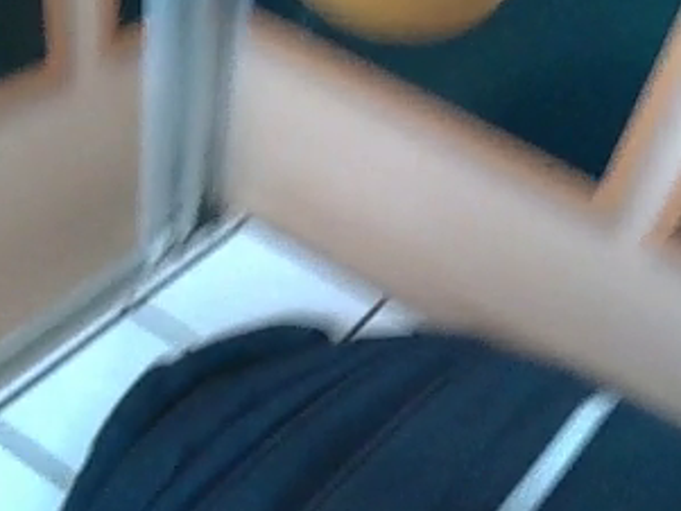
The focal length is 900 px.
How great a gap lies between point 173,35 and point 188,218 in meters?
0.116

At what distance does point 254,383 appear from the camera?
361 mm

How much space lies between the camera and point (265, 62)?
1.687 ft

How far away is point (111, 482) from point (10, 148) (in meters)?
0.191

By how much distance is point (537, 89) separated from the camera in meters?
0.433

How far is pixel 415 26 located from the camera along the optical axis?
17.83 inches

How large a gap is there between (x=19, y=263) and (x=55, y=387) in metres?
0.071

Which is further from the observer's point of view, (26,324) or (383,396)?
(26,324)

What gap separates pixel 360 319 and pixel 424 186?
83mm

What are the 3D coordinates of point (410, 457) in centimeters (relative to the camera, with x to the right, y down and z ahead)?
(2.7, 7.7, 33.4)

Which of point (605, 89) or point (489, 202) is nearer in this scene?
point (605, 89)

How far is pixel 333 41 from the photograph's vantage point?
0.484 meters

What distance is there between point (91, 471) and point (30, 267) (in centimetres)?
16.1

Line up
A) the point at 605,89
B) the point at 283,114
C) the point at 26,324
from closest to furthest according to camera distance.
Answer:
the point at 605,89, the point at 26,324, the point at 283,114

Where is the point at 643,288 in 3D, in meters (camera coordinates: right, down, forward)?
(0.155, 0.017, 0.449)

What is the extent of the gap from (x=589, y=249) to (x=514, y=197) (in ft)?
0.154

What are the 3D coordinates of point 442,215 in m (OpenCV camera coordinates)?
(0.057, -0.021, 0.497)

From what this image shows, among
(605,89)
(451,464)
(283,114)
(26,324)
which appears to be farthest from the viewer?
(283,114)

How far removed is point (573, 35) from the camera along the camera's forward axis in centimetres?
41.0

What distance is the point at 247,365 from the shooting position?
0.377 meters

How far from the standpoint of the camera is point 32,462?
0.403 meters

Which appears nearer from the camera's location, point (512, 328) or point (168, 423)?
point (168, 423)

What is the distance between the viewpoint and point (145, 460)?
33.4cm
